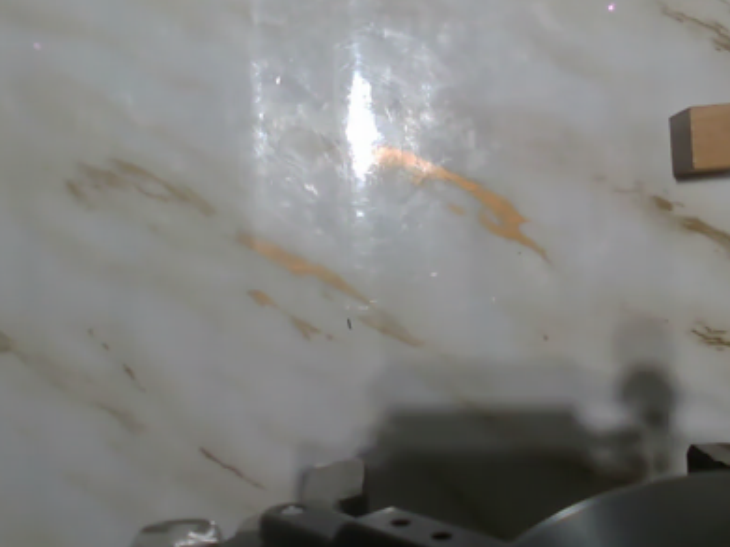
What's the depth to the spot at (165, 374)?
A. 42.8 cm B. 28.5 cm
A. 42.8 cm
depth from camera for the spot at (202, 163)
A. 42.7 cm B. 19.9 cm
A. 42.7 cm
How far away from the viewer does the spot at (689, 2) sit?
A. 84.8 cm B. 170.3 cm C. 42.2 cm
C. 42.2 cm
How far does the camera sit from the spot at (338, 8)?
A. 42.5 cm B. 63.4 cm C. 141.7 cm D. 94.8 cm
A. 42.5 cm
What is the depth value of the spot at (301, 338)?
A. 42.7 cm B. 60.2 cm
A. 42.7 cm
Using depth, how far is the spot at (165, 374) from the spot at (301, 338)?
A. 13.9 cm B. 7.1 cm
B. 7.1 cm
